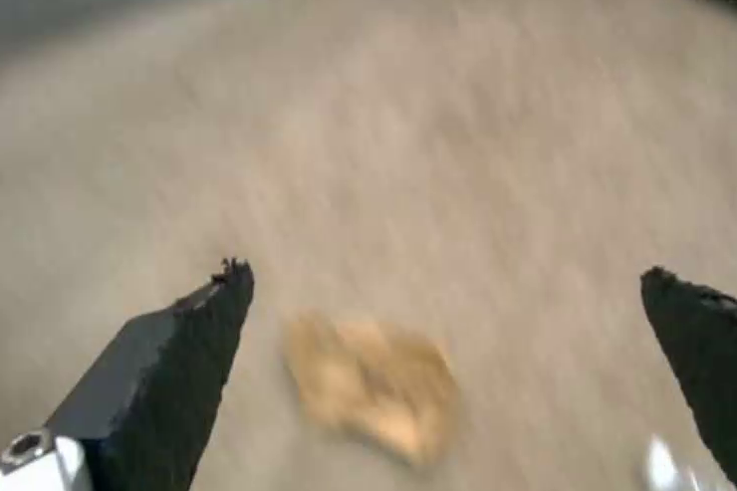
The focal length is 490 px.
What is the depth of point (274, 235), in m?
0.61
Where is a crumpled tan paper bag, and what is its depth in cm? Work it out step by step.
Position in the image: (369, 395)
Endpoints: (282, 344), (457, 415)
Size in pixels = √((457 − 282)² + (415 − 344)²) = 189 px
True size ≈ 19.8 cm
Depth = focal length × true size / size in pixels = 490 × 19.8 / 189 = 51.3 cm
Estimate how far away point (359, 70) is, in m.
0.84
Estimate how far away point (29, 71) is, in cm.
70.2
